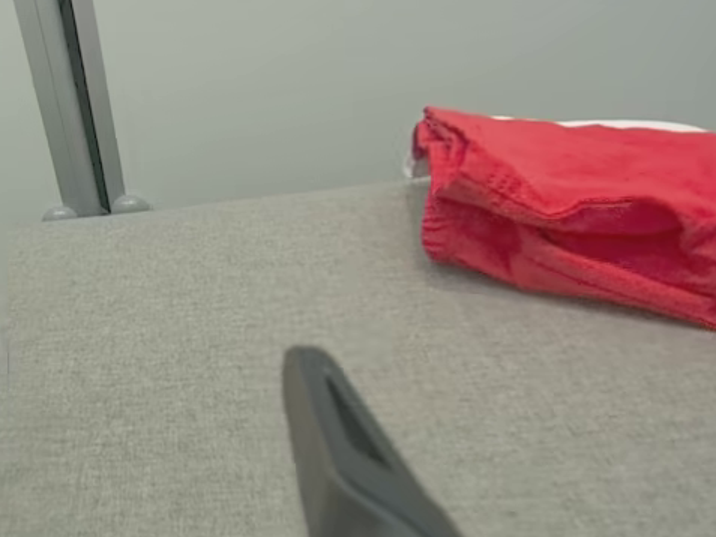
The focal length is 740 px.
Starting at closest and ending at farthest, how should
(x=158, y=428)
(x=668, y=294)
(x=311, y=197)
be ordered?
(x=158, y=428) → (x=668, y=294) → (x=311, y=197)

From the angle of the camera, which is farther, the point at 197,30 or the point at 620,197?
the point at 197,30

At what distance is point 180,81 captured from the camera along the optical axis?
644mm

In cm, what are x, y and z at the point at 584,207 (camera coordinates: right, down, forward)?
(7.5, -2.1, 28.8)

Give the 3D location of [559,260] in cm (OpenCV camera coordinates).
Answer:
(6.9, -0.3, 29.5)

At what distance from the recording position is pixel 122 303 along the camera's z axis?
0.30 m

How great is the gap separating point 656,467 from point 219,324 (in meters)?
0.15

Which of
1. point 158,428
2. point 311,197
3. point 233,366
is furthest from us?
point 311,197

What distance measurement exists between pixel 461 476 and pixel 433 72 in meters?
0.52

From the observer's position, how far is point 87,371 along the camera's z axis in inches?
10.08

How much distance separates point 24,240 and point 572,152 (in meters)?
0.26

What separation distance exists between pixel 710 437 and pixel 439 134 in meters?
0.17

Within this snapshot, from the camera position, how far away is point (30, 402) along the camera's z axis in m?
0.24

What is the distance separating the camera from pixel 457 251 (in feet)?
1.02

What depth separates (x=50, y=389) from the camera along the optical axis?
0.25 metres

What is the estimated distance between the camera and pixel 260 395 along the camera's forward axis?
0.25m

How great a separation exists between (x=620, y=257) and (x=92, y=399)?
0.19m

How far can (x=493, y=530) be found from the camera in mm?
208

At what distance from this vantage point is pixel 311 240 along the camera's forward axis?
0.35 meters

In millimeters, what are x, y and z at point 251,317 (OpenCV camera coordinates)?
(-42, 19, 292)

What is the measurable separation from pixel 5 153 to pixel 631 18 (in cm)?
54.4

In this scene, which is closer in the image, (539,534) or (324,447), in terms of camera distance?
(324,447)

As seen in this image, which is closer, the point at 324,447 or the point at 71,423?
the point at 324,447
